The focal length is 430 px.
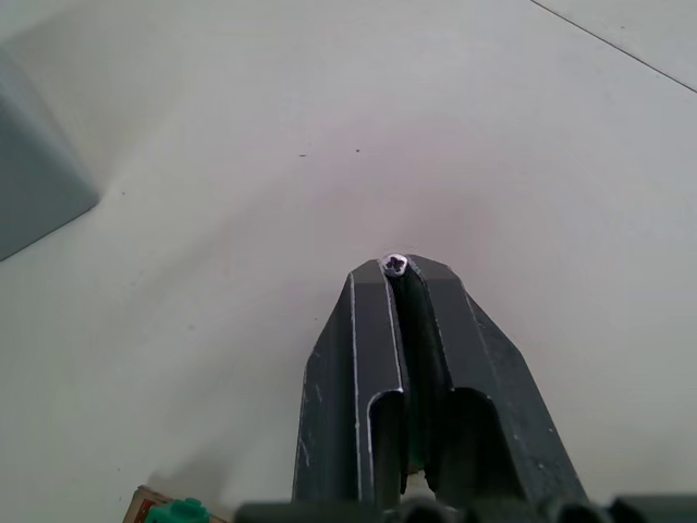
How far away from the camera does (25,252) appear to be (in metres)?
0.132

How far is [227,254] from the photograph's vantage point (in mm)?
126

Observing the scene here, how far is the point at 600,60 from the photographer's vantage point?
15.9cm

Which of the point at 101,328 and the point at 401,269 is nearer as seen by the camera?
the point at 401,269

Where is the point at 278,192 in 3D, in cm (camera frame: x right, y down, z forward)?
(-2.2, -2.1, 13.4)

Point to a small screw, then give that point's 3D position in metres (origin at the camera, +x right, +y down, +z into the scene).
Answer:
(392, 264), at (0.009, 0.001, 0.086)

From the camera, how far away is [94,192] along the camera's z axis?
13.6 centimetres

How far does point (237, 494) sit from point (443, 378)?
66 millimetres

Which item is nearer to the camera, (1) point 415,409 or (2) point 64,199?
(1) point 415,409

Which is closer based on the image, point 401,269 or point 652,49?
point 401,269

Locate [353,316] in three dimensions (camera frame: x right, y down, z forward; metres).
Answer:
(0.001, 0.009, 0.069)

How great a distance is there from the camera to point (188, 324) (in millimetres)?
117

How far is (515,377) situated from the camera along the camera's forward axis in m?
0.061

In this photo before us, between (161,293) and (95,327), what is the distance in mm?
20

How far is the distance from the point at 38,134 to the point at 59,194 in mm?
21

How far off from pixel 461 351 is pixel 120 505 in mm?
89

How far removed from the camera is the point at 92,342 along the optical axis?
117 millimetres

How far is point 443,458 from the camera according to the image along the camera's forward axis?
6.2 cm
